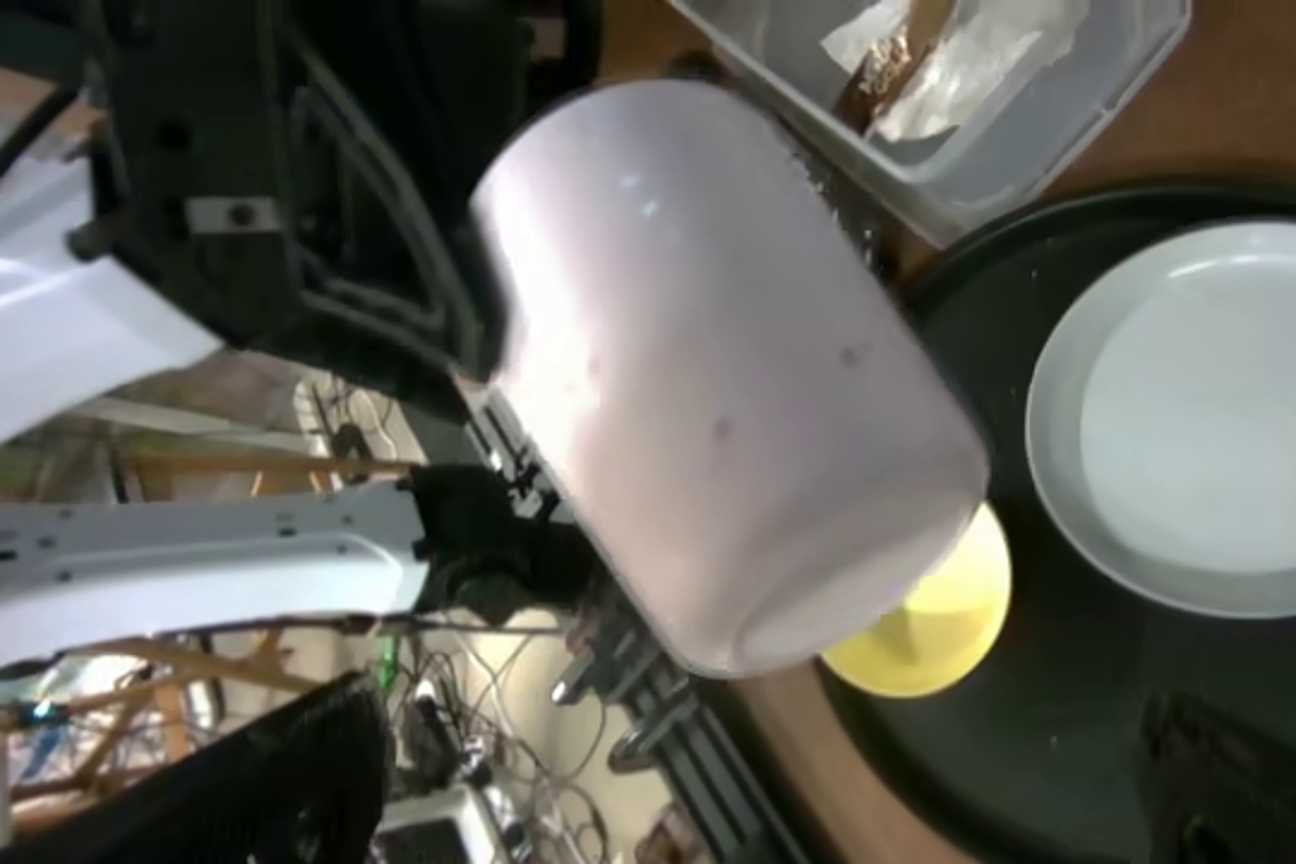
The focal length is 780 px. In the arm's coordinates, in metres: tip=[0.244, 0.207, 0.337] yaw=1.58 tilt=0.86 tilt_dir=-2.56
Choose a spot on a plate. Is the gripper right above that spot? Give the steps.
Plate: pixel (1263, 392)
Spot straight below the gripper: (1143, 662)
Offset right in the picture ≈ 0.068 m
Offset up in the picture ≈ 0.126 m
Picture right, in the arm's axes = (cos(yaw), sin(yaw)) = (cos(1.58), sin(1.58)) = (-0.009, 1.000)
Picture up, in the arm's axes = (-sin(yaw), cos(yaw)) = (-1.000, -0.009)
Move = offset right · picture right + offset up · picture up = 0.068 · (-0.009, 1.000) + 0.126 · (-1.000, -0.009) = (-0.127, 0.067) m
Goal = tip + move = (0.244, 0.207) + (-0.127, 0.067) = (0.117, 0.274) m
Length of the move = √((-0.127)² + 0.067²) = 0.144 m
Lined up (within 0.02 m)? 0.144 ≥ 0.02, so no
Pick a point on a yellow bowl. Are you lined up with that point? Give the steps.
Yellow bowl: pixel (913, 656)
Spot straight below the gripper: (1143, 662)
Offset right in the picture ≈ -0.114 m
Offset up in the picture ≈ 0.002 m
Picture right, in the arm's axes = (cos(yaw), sin(yaw)) = (cos(1.58), sin(1.58)) = (-0.009, 1.000)
Picture up, in the arm's axes = (-sin(yaw), cos(yaw)) = (-1.000, -0.009)
Move = offset right · picture right + offset up · picture up = -0.114 · (-0.009, 1.000) + 0.002 · (-1.000, -0.009) = (-0.001, -0.114) m
Goal = tip + move = (0.244, 0.207) + (-0.001, -0.114) = (0.243, 0.093) m
Length of the move = √((-0.001)² + (-0.114)²) = 0.114 m
Lined up (within 0.02 m)? 0.114 ≥ 0.02, so no
